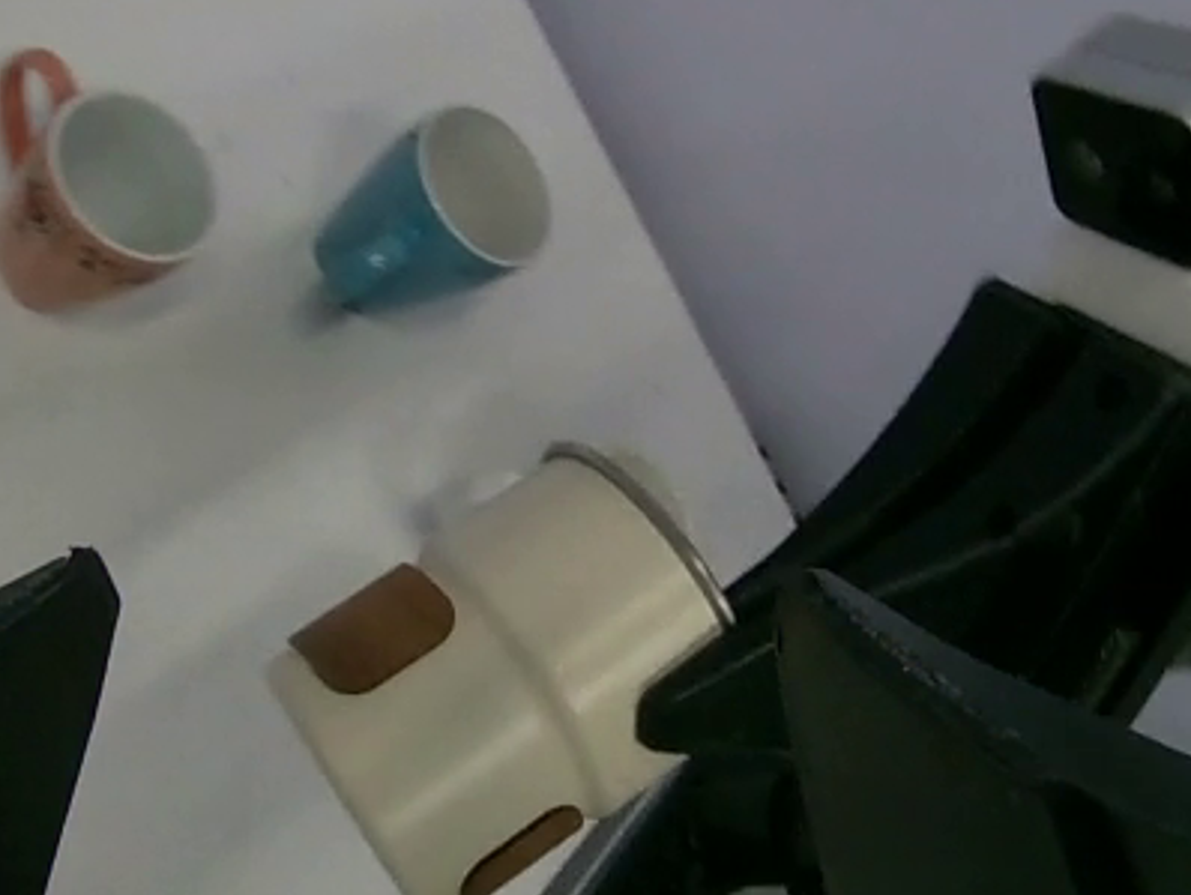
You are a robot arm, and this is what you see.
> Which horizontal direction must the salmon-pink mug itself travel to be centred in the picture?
Right.
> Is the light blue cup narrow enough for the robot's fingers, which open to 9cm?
Yes.
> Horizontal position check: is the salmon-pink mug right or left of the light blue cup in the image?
Left.
